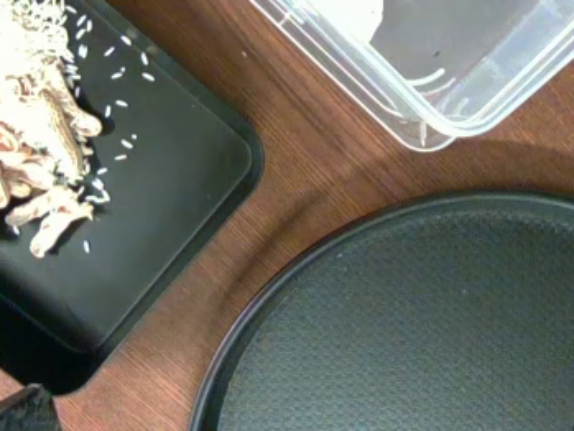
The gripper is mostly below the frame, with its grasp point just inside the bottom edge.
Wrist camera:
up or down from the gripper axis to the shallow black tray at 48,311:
Down.
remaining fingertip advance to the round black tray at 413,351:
19 centimetres.
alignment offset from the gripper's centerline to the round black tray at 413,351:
Right 6 centimetres, then down 15 centimetres.
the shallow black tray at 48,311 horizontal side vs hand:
Left.
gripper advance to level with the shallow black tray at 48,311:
19 centimetres.
